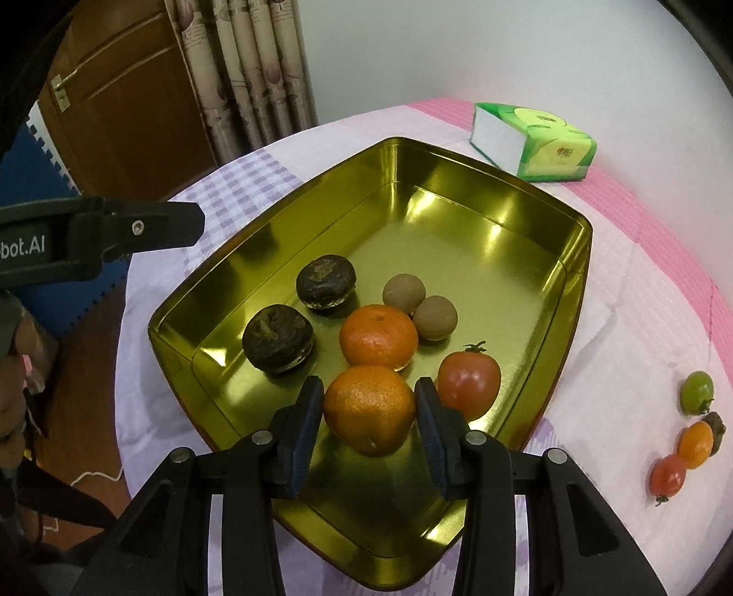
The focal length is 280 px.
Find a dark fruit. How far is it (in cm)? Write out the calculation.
Position in the image: (278, 336)
Edge pixels: (253, 366), (300, 314)
Apparent size = sqrt((300 - 253)^2 + (366 - 314)^2) = 70 px
True size ≈ 3.8 cm
Depth = focal length * true size / apparent size = 280 * 3.8 / 70 = 15.2 cm
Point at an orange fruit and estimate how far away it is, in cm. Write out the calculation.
Position in the image: (378, 333)
Edge pixels: (340, 331), (418, 341)
Apparent size = sqrt((418 - 340)^2 + (341 - 331)^2) = 79 px
True size ≈ 3.9 cm
Depth = focal length * true size / apparent size = 280 * 3.9 / 79 = 13.8 cm
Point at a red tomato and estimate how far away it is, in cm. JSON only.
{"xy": [469, 377], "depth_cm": 12.0}
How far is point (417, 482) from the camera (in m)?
0.12
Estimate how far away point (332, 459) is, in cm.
12.8
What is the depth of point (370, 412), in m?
0.10
